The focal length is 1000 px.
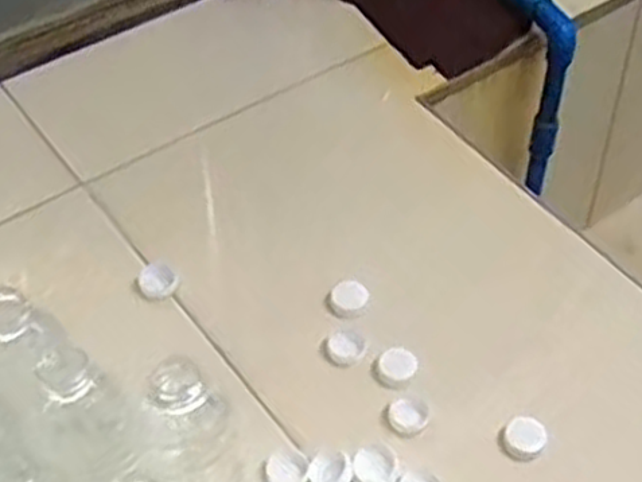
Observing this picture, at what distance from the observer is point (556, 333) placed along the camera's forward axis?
82.8cm

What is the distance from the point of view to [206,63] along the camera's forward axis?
3.637ft

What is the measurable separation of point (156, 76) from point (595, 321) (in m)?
0.57

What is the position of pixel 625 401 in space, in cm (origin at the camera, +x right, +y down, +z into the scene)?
(24.6, 13.0, 79.5)

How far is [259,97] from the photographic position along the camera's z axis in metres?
1.12

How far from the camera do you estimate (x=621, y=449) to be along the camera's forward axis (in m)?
0.81

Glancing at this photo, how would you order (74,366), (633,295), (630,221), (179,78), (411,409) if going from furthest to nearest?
(630,221) > (179,78) > (633,295) > (411,409) > (74,366)

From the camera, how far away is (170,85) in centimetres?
112.8

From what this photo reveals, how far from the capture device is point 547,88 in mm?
1010

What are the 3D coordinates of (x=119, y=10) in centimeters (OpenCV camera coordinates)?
(-19.7, -22.6, 98.4)

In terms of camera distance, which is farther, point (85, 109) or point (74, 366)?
point (85, 109)

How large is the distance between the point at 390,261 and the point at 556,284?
172mm

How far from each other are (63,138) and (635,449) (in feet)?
2.35

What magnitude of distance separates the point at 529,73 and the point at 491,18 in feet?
0.23

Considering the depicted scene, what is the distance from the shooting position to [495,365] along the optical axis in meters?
0.87

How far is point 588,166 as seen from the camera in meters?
1.33

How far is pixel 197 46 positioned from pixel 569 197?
57.3 cm

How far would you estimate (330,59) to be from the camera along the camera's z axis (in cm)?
105.7

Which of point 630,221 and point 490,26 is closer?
point 490,26

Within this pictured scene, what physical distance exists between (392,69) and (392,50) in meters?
0.02

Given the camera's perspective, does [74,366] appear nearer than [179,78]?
Yes

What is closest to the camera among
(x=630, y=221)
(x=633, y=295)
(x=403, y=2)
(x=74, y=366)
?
(x=74, y=366)

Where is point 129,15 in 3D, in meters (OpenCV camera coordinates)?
(-0.188, -0.223, 0.993)
